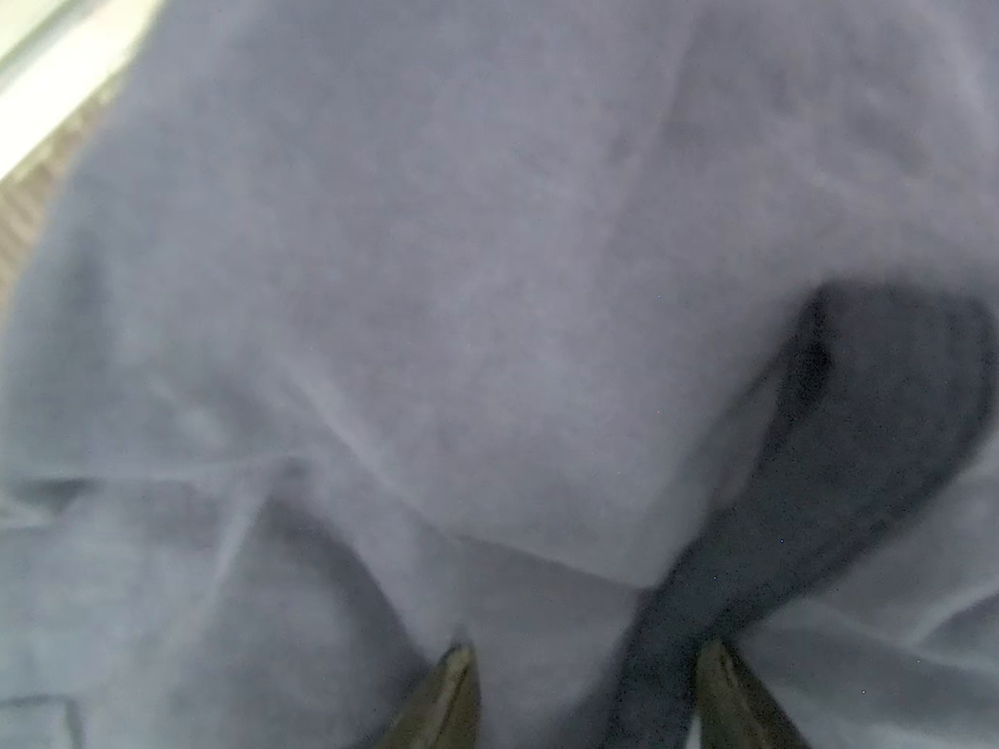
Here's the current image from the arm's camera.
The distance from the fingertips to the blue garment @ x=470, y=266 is 3in.
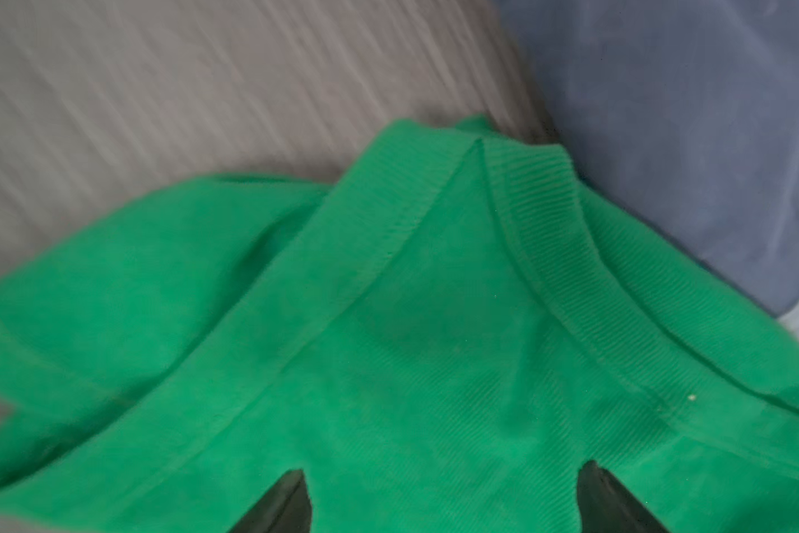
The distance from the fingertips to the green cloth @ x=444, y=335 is 2in.
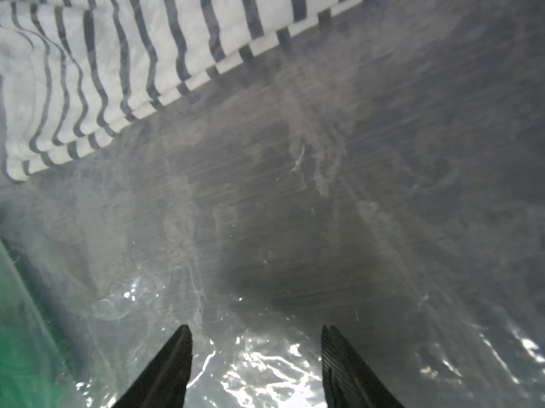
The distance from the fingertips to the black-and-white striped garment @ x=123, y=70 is 6in.
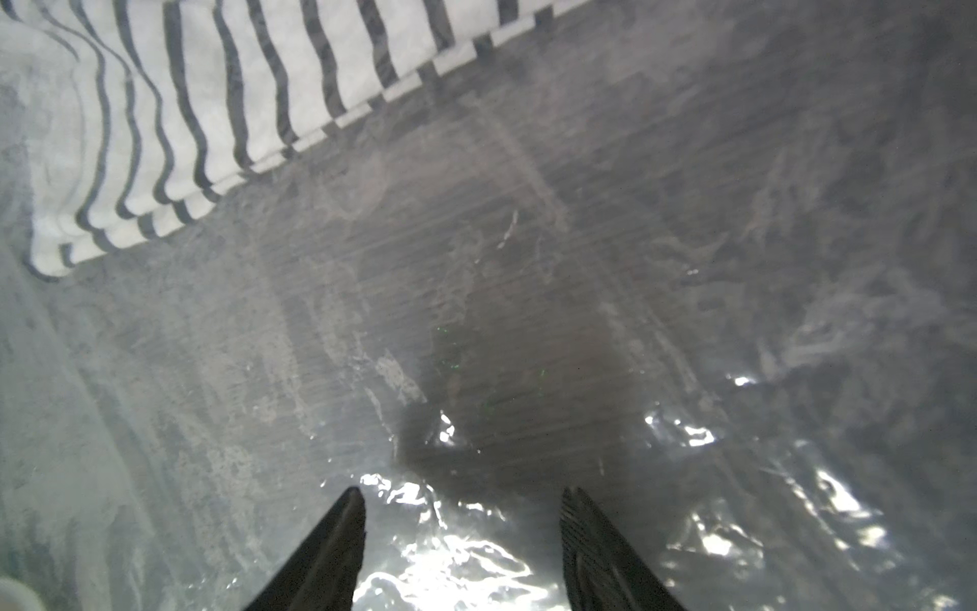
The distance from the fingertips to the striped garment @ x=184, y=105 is 7in.
